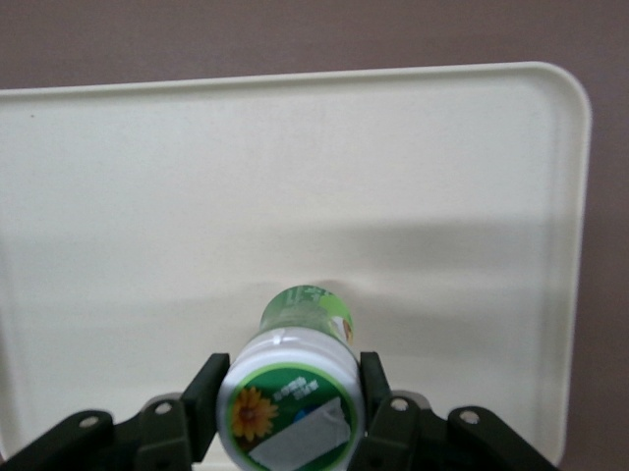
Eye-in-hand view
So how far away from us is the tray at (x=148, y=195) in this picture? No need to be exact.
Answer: Measured from the camera, the tray at (x=148, y=195) is 0.24 metres away.
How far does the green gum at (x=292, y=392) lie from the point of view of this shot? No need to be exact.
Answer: Seen from the camera, the green gum at (x=292, y=392) lies at a depth of 0.13 metres.
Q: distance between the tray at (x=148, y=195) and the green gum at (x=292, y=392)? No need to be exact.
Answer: The estimated distance from the green gum at (x=292, y=392) to the tray at (x=148, y=195) is 0.17 metres.
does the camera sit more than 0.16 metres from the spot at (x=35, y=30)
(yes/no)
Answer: yes
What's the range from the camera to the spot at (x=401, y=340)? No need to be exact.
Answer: The distance between the lens and the spot at (x=401, y=340) is 0.25 metres.
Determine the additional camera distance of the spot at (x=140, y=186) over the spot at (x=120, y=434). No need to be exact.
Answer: Relative to the camera, the spot at (x=140, y=186) is deeper than the spot at (x=120, y=434) by 0.13 metres.
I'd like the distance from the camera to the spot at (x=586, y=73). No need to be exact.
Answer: The range from the camera to the spot at (x=586, y=73) is 0.22 metres.
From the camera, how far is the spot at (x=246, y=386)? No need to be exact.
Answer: The spot at (x=246, y=386) is at a depth of 0.13 metres.
